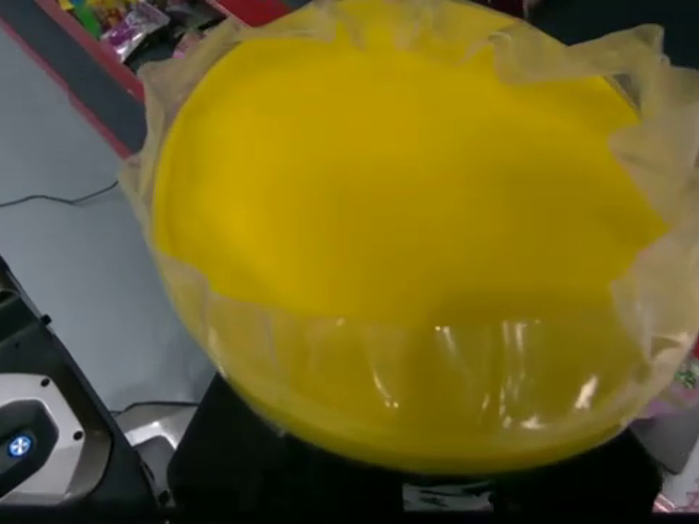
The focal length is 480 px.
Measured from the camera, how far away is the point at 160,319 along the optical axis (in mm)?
1290

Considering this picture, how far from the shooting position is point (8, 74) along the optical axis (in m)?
1.716

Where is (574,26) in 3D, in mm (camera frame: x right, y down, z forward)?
(195, -205, 419)

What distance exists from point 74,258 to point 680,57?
1470mm

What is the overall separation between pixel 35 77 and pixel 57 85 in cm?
10.3

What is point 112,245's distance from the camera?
1402 mm

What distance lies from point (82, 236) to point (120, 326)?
0.327 m

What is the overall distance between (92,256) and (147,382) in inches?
16.72

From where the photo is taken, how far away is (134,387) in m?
1.232

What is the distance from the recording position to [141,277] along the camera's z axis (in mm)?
1355

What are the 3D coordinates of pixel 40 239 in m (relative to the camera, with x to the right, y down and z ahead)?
(-0.925, -0.067, 1.424)

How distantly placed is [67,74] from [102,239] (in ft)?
2.111

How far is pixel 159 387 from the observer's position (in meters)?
1.228

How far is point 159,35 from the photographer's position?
1.052 metres

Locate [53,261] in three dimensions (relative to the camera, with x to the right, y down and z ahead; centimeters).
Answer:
(-86.6, -0.1, 139.1)

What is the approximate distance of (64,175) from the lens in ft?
4.977

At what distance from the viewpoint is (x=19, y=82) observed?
169.8cm
